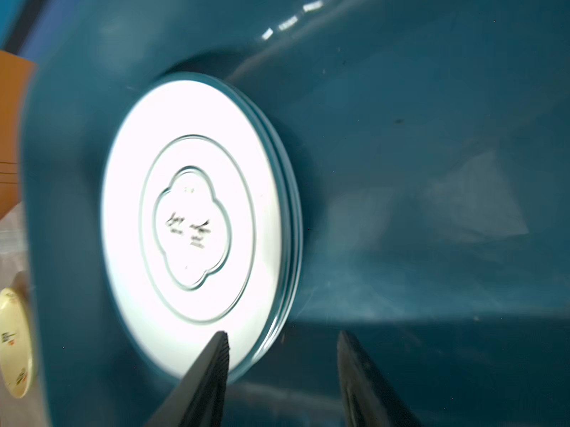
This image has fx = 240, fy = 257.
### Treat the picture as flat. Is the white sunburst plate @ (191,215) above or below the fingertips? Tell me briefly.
The white sunburst plate @ (191,215) appears above the fingertips in the picture.

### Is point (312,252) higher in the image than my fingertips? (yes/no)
Yes.

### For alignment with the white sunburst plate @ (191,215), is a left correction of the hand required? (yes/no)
Yes.

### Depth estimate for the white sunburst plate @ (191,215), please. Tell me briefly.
That's 0.161 meters.

